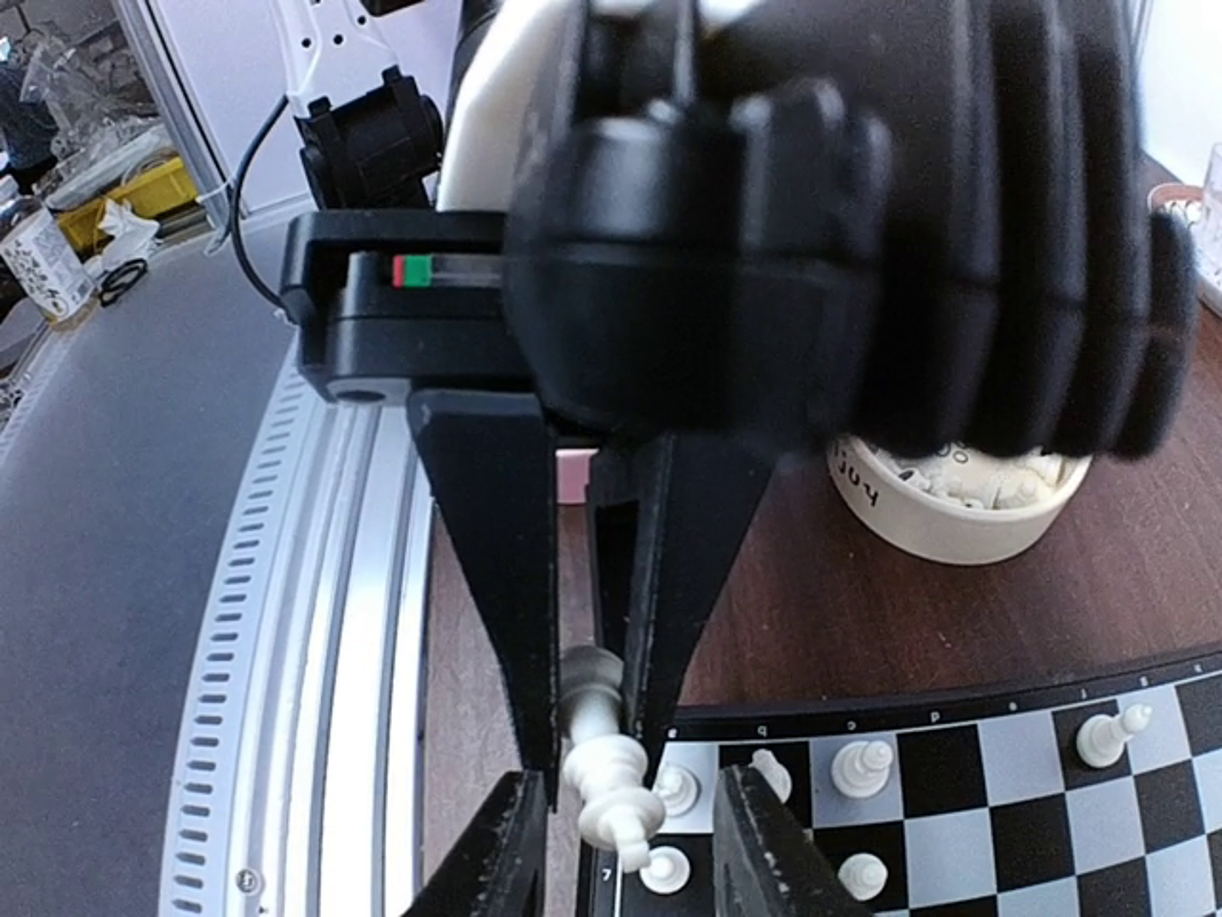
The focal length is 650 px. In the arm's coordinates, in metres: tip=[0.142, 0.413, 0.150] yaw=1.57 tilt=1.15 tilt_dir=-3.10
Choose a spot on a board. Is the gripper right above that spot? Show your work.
Board: pixel (990, 822)
Going straight down, the gripper lands at: (631, 801)
Gap right in the image ≈ 0.108 m
Gap up in the image ≈ 0.000 m
Image right, in the arm's axes = (cos(yaw), sin(yaw)) = (cos(1.57), sin(1.57)) = (0.001, 1.000)
Image up, in the arm's axes = (-sin(yaw), cos(yaw)) = (-1.000, 0.001)
Move = gap right × image right + gap up × image up = 0.108 × (0.001, 1.000) + 0.000 × (-1.000, 0.001) = (0.000, 0.108) m
New position = tip + move = (0.142, 0.413) + (0.000, 0.108) = (0.142, 0.521) m
Distance to move = √(0.000² + 0.108²) = 0.108 m
Lined up (within 0.02 m)? 0.108 ≥ 0.02, so no
